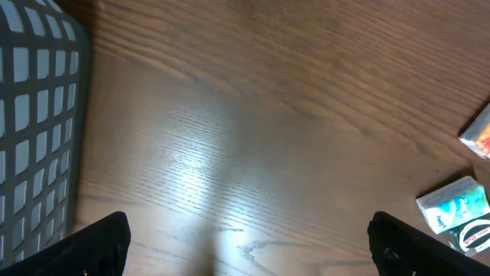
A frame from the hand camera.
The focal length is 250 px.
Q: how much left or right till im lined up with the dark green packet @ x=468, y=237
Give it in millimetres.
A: 314 mm to the right.
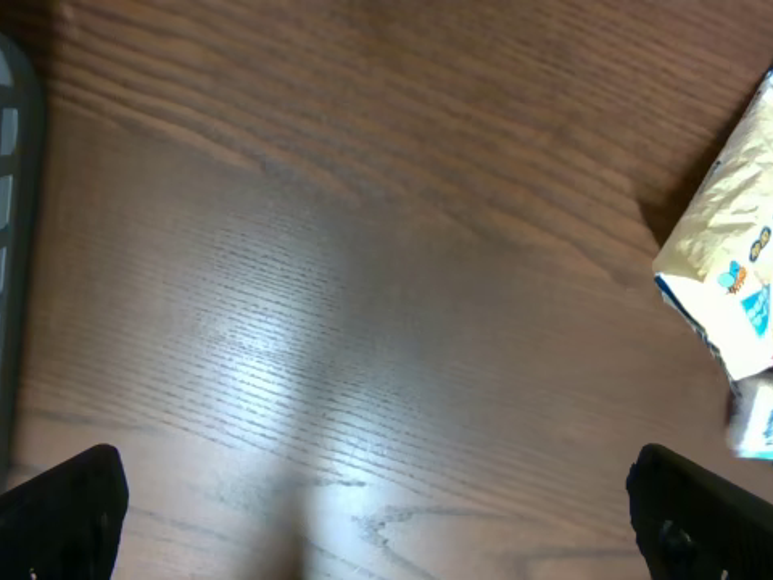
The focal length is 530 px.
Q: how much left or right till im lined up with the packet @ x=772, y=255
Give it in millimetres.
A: 206 mm to the right.
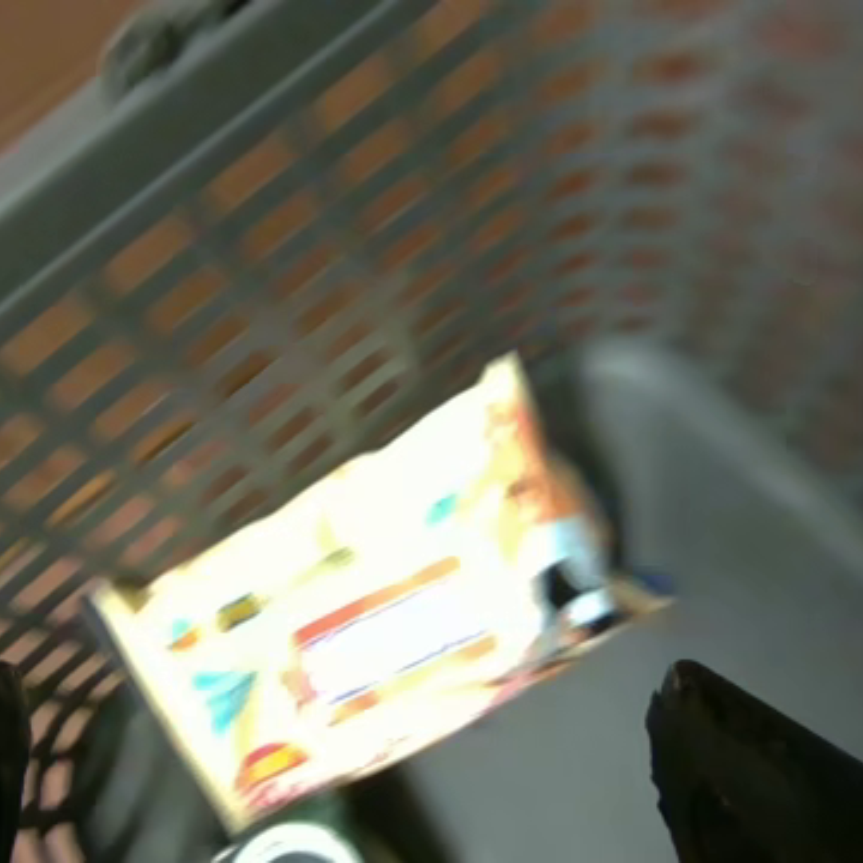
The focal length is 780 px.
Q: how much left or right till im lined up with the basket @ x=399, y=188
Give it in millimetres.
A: 22 mm to the right.
